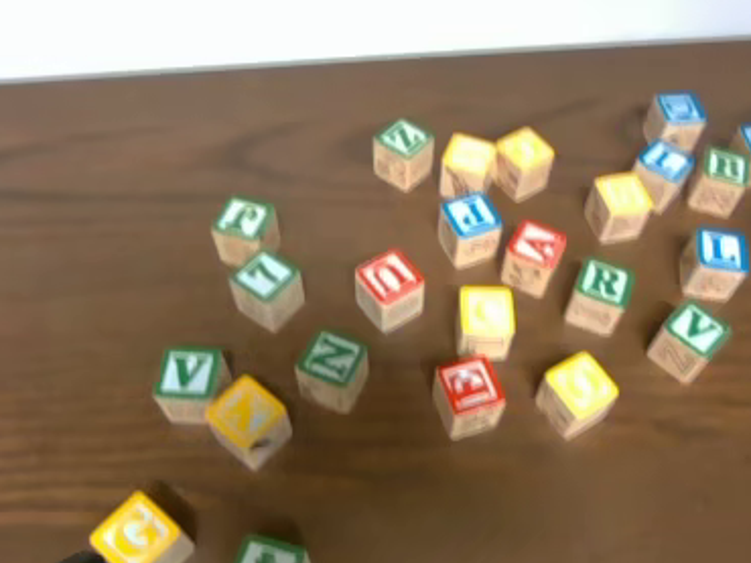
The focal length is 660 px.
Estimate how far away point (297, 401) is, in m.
0.37
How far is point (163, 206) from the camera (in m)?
0.44
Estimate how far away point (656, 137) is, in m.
0.48
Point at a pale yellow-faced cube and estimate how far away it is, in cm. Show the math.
Position in the image: (575, 391)
Opposite edges: (547, 416), (606, 372)
Size in the image = sqrt((606 - 547)^2 + (416 - 372)^2) = 74 px
Physical size: about 3.9 cm
Depth = focal length * physical size / size in the image = 660 * 3.9 / 74 = 34.8 cm
